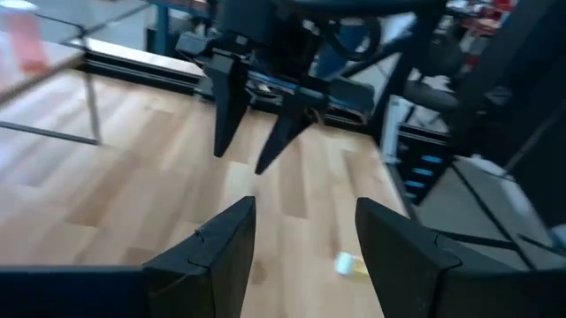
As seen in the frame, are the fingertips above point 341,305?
Yes.
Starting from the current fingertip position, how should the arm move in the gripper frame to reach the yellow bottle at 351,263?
Using the gripper's own axes, the move from the fingertips to the yellow bottle at 351,263 is 7.6 centimetres to the right, 19.6 centimetres down and 20.7 centimetres forward.
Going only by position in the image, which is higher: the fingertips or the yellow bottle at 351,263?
In the image, the fingertips appear higher than the yellow bottle at 351,263.
